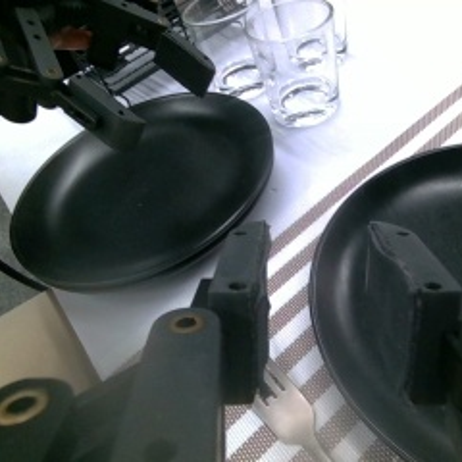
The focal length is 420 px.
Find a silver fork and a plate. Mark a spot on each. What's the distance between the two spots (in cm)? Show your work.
Silver fork: at (283, 409), depth ≈ 21.9 cm
Plate: at (122, 212), depth ≈ 32.7 cm
Difference in the image plane ≈ 16.6 cm
Depth difference = 32.7 - 21.9 = 10.8 cm
Straight-line distance = √(difference in the image plane² + depth difference²) = √(16.6² + 10.8²) = 19.8 cm
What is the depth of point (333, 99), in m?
0.371
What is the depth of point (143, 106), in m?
0.395
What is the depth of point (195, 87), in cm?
27.3
